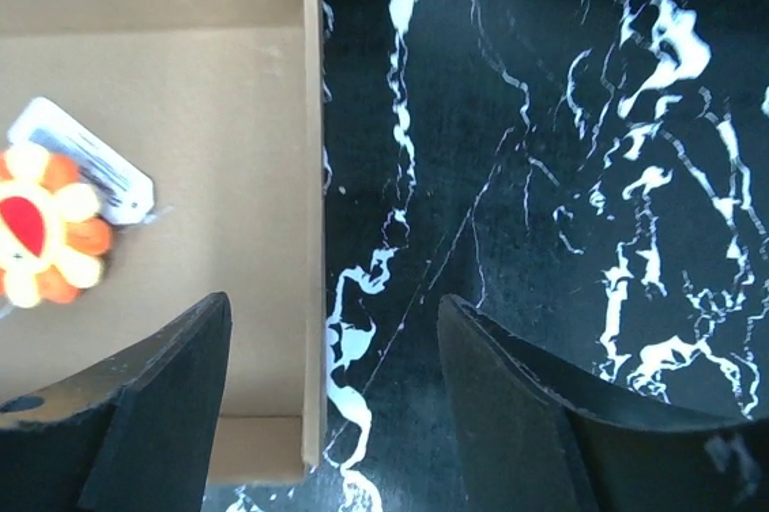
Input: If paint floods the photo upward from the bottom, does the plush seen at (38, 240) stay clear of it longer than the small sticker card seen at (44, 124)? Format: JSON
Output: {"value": "no"}
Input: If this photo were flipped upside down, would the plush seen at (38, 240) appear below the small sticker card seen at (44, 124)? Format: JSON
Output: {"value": "no"}
